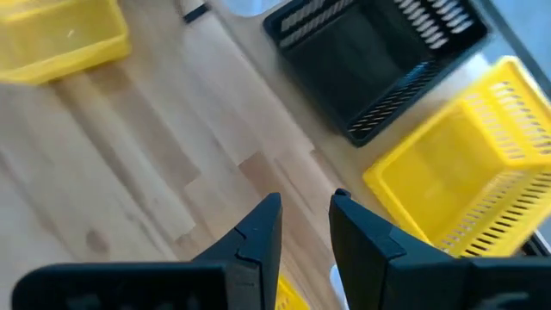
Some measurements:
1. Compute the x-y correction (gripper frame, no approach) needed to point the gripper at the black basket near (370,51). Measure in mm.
The in-plane displacement from the gripper axis to the black basket near (370,51) amounts to 74 mm to the right and 56 mm up.
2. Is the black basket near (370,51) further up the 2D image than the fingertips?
Yes.
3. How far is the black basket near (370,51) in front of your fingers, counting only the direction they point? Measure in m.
Something like 0.187 m.
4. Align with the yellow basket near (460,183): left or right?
Easy: right.
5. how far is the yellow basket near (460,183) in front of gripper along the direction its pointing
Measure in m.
Something like 0.137 m.
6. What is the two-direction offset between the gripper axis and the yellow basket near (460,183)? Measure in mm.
Move 156 mm to the right and 59 mm down.
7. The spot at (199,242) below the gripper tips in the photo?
Yes.
